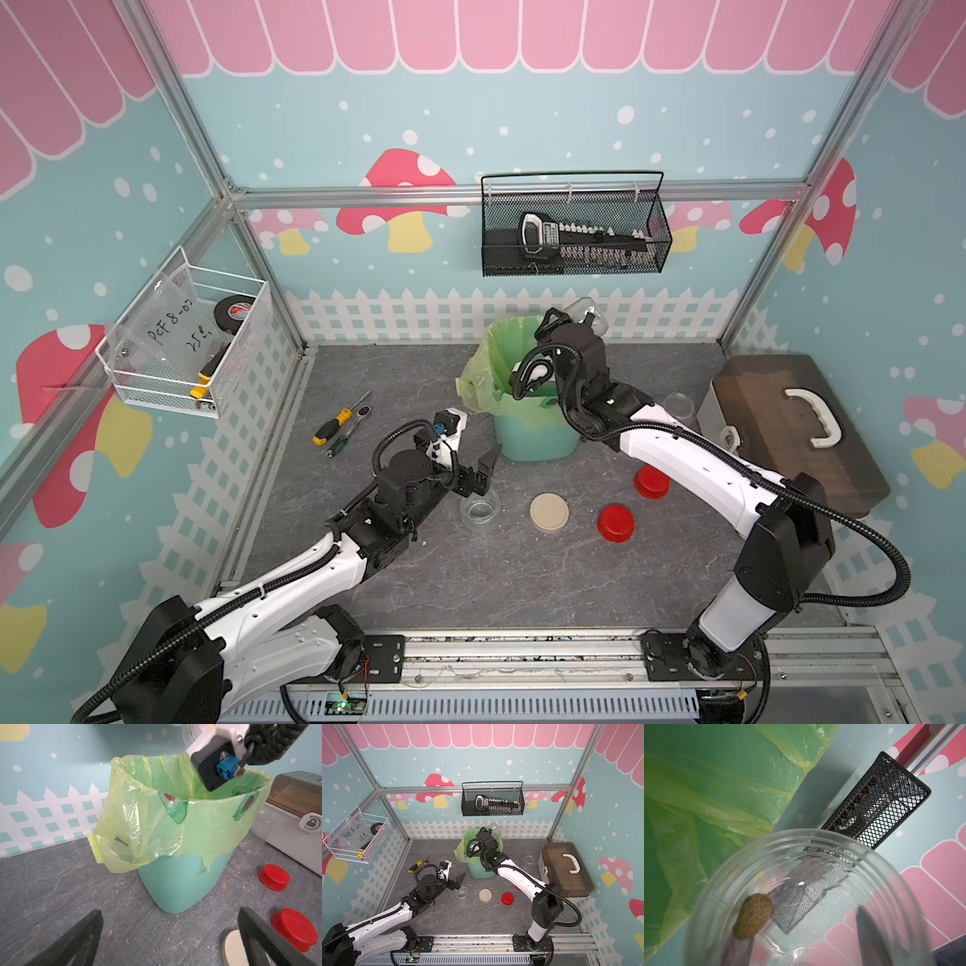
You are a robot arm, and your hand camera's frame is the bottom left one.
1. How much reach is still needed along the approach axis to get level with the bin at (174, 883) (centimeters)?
10.0
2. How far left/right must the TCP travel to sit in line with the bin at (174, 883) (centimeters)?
0.9 to the right
